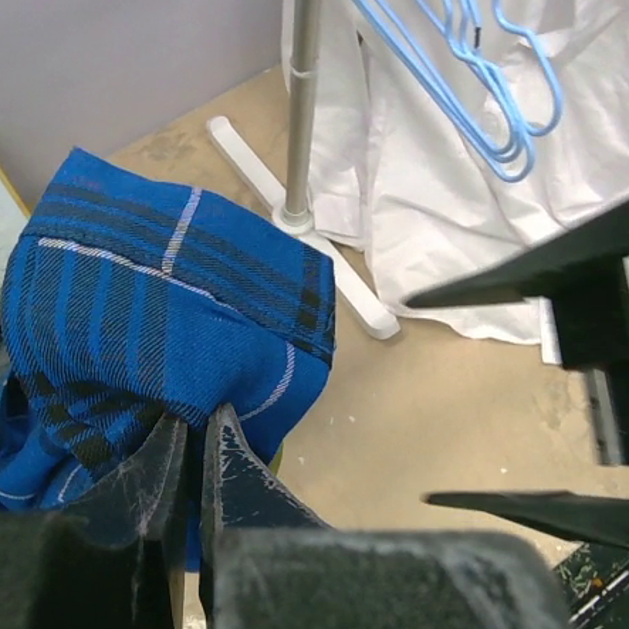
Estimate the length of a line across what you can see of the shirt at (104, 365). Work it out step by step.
Real size ~ 7.7 cm
Edge pixels: (2, 324), (284, 438)
Size in pixels = sqrt((284 - 2)**2 + (438 - 324)**2) = 304 px
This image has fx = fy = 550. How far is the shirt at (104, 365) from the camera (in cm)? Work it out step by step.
Distance from the camera = focal length * real size / size in pixels = 550 * 7.7 / 304 = 13.9 cm
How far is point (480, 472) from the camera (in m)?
0.577
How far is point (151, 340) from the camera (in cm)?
13.1
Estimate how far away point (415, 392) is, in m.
0.612
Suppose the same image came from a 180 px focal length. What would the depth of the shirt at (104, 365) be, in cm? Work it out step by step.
Distance from the camera = focal length * real size / size in pixels = 180 * 7.7 / 304 = 4.6 cm
